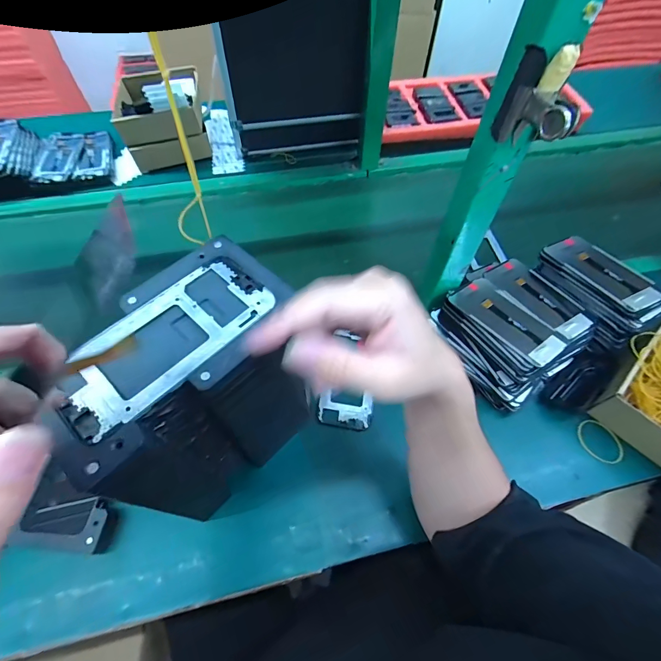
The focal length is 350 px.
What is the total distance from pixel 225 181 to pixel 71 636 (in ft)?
2.514

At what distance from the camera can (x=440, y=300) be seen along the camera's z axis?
21.22 inches

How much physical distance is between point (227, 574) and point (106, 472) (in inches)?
11.35

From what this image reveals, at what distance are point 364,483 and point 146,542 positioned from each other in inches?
10.99

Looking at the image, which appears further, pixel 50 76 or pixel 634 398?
pixel 50 76

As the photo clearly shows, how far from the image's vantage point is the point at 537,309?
51.7cm

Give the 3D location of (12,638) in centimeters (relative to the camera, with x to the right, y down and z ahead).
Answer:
(-32.6, 31.6, 36.1)

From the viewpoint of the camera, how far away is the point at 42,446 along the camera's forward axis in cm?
12.1

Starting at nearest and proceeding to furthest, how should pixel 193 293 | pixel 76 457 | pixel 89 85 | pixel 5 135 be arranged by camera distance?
pixel 76 457
pixel 193 293
pixel 5 135
pixel 89 85

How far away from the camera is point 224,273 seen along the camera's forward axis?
29.5 centimetres

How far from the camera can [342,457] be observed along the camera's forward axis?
0.511 m

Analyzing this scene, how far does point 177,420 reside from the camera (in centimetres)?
27.8

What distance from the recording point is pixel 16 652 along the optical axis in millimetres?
361

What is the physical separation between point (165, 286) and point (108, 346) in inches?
2.47

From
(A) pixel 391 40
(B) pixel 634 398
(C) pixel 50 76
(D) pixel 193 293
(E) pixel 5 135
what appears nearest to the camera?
(D) pixel 193 293

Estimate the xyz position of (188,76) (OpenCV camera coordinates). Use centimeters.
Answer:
(-31.6, -56.4, 78.3)

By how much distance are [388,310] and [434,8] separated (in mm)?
1912

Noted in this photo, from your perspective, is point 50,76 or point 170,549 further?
point 50,76

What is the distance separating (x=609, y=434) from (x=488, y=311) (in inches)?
9.33

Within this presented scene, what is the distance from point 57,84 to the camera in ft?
4.637

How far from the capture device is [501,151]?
1.142 feet

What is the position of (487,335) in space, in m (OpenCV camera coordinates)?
(0.218, 0.007, 0.492)

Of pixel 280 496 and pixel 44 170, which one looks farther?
pixel 44 170
